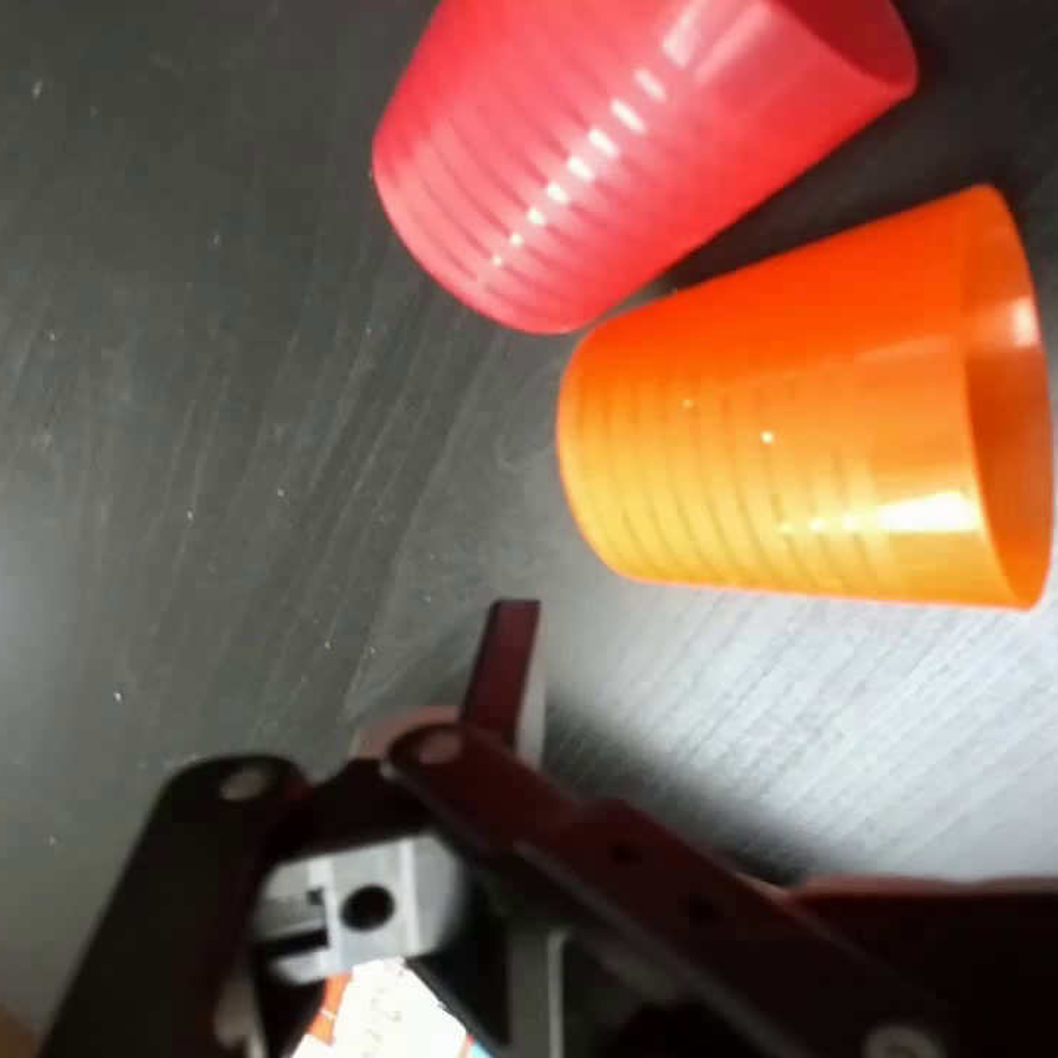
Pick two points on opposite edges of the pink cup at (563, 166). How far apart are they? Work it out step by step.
Actual span ≈ 8.2 cm
Endpoints: (372, 166), (810, 166)
Span in the image = 810 - 372 = 438 px
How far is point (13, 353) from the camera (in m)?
0.326
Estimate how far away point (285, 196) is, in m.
0.275
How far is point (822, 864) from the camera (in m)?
0.302
